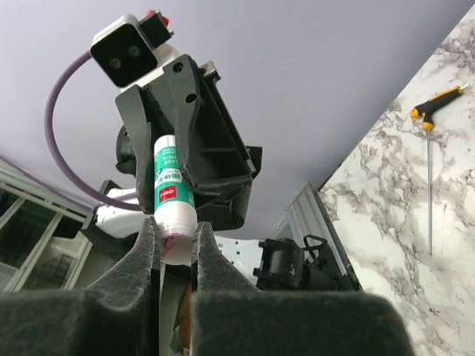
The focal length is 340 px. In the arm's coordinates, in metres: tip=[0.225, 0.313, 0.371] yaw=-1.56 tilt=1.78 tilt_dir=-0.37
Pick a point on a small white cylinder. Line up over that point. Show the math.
Small white cylinder: pixel (175, 212)
Spot straight below the gripper: right of the image
Offset right in the image ≈ 0.005 m (measured parallel to the ground, though from here the point appears left of the landing spot)
Offset up in the image ≈ 0.000 m
Image right, in the arm's axes = (cos(yaw), sin(yaw)) = (cos(-1.56), sin(-1.56)) = (0.011, -1.000)
Image up, in the arm's axes = (-sin(yaw), cos(yaw)) = (1.000, 0.011)
Move = offset right × image right + offset up × image up = 0.005 × (0.011, -1.000) + 0.000 × (1.000, 0.011) = (0.000, -0.005) m
New position = tip + move = (0.225, 0.313) + (0.000, -0.005) = (0.225, 0.308) m
Distance to move = √(0.000² + (-0.005)²) = 0.005 m
Already lined up (within 0.02 m)? 0.005 < 0.02, so yes
